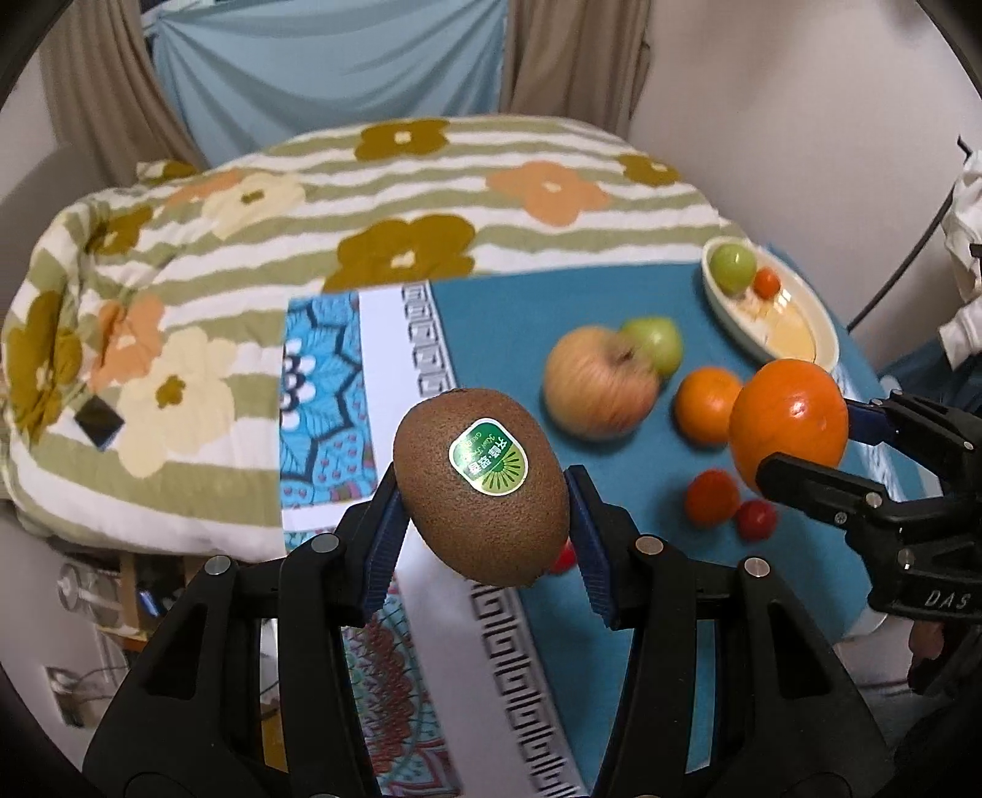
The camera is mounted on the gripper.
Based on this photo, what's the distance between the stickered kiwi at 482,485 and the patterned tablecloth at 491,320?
223mm
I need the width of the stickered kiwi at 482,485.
44mm
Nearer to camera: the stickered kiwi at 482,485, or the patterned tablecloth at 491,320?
the stickered kiwi
